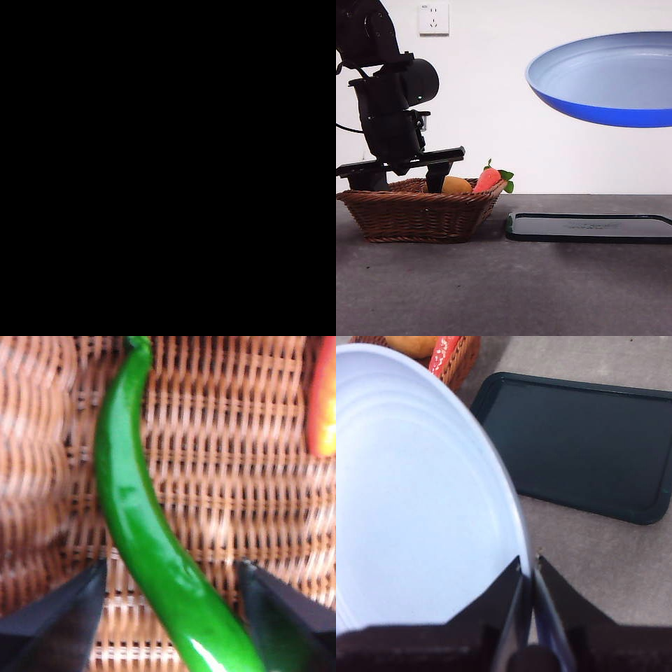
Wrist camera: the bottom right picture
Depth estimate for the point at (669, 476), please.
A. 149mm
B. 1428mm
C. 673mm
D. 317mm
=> D
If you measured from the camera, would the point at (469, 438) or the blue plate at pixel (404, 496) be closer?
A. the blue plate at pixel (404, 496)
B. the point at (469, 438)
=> B
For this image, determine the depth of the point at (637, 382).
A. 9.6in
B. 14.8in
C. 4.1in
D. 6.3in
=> B
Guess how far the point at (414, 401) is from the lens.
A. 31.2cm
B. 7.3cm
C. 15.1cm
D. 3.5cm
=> C
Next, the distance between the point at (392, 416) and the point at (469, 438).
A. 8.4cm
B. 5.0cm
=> B
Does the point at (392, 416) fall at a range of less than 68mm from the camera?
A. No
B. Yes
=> A
